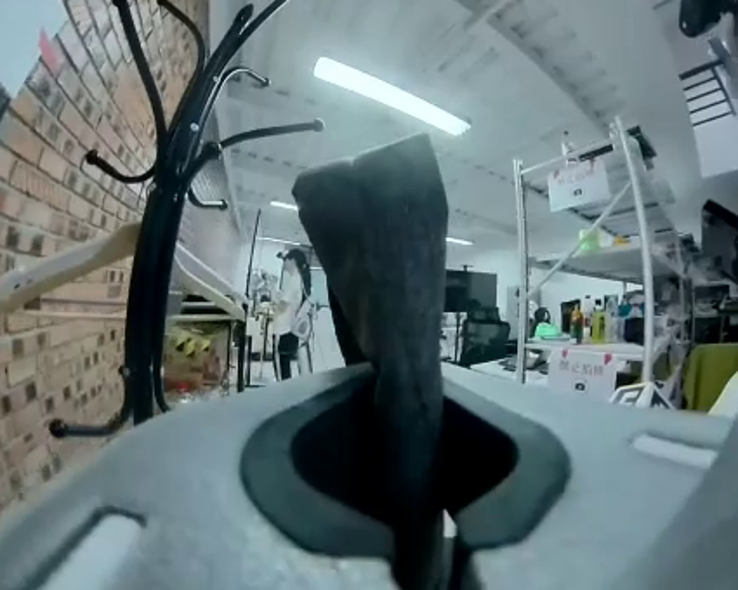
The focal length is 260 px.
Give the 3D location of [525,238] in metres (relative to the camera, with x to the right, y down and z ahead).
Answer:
(0.778, -0.260, 1.147)

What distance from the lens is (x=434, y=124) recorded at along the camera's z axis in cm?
154.5

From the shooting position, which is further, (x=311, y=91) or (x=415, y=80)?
(x=311, y=91)

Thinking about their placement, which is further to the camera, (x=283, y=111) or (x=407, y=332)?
(x=283, y=111)

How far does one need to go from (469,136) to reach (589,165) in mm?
1703

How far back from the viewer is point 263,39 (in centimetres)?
126.5

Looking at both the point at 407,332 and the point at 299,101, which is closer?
the point at 407,332

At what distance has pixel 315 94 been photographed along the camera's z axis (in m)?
1.867

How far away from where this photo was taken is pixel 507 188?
10.237 ft

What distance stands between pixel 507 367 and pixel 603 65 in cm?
229.6

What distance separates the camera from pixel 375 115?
209.3 cm

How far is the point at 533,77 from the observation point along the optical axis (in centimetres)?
114.5

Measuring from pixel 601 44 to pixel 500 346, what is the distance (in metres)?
2.600

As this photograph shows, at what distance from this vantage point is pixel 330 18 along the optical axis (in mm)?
1085

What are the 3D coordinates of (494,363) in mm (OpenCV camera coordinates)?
(901, 533, 1817)

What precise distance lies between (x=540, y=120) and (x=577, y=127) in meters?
0.402

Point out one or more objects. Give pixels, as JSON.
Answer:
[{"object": "strap", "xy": [384, 320]}]

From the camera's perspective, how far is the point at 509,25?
922mm
